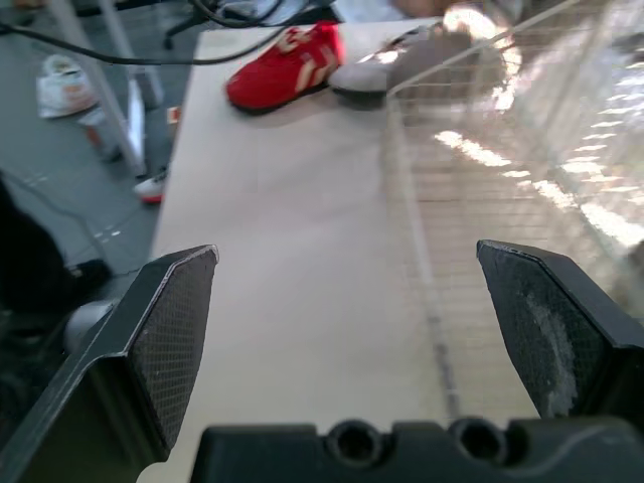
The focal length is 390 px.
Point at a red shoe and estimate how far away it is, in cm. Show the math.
Pixel: (294, 69)
Endpoints: (227, 93), (340, 43)
Size in pixels = √((340 − 227)² + (93 − 43)²) = 124 px
Physical size ≈ 15.3 cm
Depth = focal length × physical size ÷ size in pixels = 390 × 15.3 ÷ 124 = 48.1 cm
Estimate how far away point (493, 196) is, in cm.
37.3
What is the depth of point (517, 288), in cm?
8.3
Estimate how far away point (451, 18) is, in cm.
37.3
